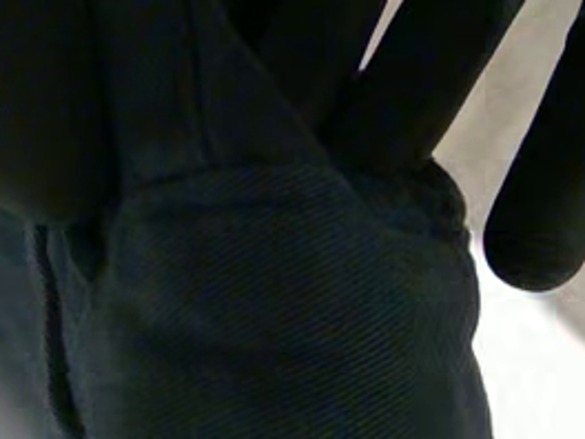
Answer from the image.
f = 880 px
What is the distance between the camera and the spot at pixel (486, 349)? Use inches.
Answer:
21.3
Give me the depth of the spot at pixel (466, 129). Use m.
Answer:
0.679
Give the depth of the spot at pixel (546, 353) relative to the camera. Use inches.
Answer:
23.0
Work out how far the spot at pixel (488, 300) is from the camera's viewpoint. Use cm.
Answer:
59.2
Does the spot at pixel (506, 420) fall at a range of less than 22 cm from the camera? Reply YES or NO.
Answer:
NO
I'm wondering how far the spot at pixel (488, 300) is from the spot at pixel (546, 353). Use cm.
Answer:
5.2
